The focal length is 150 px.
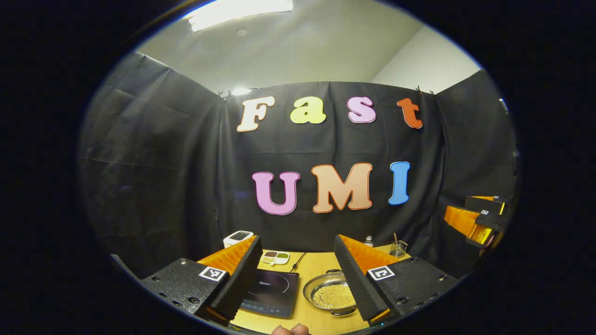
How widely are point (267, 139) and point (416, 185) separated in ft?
3.189

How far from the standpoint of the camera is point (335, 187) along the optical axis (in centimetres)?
76.5

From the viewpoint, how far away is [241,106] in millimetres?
891

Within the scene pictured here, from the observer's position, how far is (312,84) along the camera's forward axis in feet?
2.707

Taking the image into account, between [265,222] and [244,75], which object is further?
[244,75]

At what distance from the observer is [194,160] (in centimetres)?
77.1

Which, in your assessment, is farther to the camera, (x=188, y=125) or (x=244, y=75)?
(x=244, y=75)

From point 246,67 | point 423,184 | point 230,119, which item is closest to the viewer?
point 423,184

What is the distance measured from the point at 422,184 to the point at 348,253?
95.9 cm

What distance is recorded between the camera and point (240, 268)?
0.076 meters

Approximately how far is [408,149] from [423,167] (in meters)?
0.178

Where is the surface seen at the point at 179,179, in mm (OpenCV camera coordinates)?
(-680, 52, 663)

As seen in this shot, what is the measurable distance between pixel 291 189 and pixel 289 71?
1.825 metres

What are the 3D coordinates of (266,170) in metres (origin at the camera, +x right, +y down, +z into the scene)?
(-0.174, -0.006, 0.822)

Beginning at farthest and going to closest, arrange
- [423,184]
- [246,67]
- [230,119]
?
[246,67] > [230,119] > [423,184]

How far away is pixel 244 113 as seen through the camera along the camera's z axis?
0.877 m

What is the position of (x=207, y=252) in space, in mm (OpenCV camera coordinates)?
(-607, 616, 725)

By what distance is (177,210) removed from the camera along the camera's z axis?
0.611 meters

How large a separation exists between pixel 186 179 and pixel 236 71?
1.784m

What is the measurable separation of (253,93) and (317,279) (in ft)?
4.095

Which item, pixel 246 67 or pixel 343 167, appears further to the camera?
pixel 246 67

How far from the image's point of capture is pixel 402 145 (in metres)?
0.726

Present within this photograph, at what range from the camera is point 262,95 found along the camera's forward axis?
87.4 centimetres
